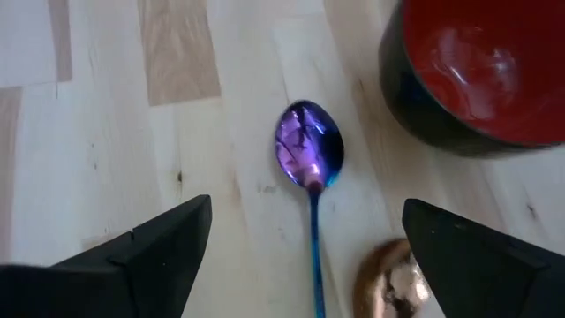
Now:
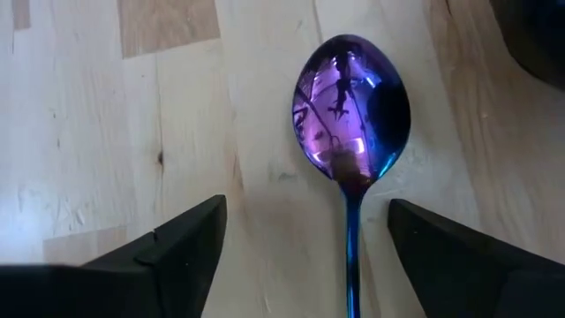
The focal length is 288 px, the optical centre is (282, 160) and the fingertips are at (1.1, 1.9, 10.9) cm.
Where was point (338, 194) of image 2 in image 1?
[305, 198]
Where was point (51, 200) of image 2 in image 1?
[89, 209]
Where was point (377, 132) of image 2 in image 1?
[325, 160]
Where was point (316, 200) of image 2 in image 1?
[290, 204]
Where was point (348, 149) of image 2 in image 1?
[308, 170]
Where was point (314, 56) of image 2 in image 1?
[285, 112]
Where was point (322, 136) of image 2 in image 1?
[292, 162]
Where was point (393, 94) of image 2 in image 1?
[333, 137]
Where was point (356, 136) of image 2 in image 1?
[312, 163]
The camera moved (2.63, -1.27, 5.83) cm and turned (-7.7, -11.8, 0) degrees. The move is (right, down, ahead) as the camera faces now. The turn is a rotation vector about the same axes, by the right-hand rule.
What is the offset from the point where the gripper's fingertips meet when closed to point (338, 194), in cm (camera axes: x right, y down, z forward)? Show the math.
Same point in image 1: (305, 198)
Lens distortion: small
Without the rotation = (305, 198) rotated by (7.7, 11.8, 0) degrees = (366, 160)
Shift in y = 160 - 194 = -34 px
Pixels from centre = 160 - 160 = 0 px
Depth = (focal length * move down - pixels from centre * move ahead) / shift = (288 * (-1.27) - 0 * 5.83) / (-34) = (-365.76 - 0) / (-34) = -365.76 / (-34) = 10.8 cm
Right of the camera = (x - centre x) * depth / focal length = (338 - 282) * 10.8 / 288 = 2.1 cm
Down from the camera = (y - centre y) * depth / focal length = (194 - 160) * 10.8 / 288 = 1.3 cm
Offset = (right, down, depth) - fingertips = (2.1, 1.3, 10.8) - (1.1, 1.9, 10.9) = (1.0, -0.6, -0.1) cm
If I closed now, would that point be between the fingertips? yes
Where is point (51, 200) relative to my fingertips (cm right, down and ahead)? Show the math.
Same point in image 1: (89, 209)
Lens distortion: small
Without the rotation = (89, 209) rotated by (7.7, 11.8, 0) degrees = (167, 167)
Shift in x = 167 - 51 = 116 px
Pixels from centre = 167 - 282 = -115 px
Depth = (focal length * move right - pixels from centre * move ahead) / shift = (288 * 2.63 - (-115) * 5.83) / 116 = (757.44 - (-670.45)) / 116 = 1427.89 / 116 = 12.3 cm
Right of the camera = (x - centre x) * depth / focal length = (51 - 282) * 12.3 / 288 = -9.9 cm
Down from the camera = (y - centre y) * depth / focal length = (200 - 160) * 12.3 / 288 = 1.7 cm
Offset = (right, down, depth) - fingertips = (-9.9, 1.7, 12.3) - (1.1, 1.9, 10.9) = (-11.0, -0.2, 1.4) cm
If I closed now, would that point be between the fingertips? no
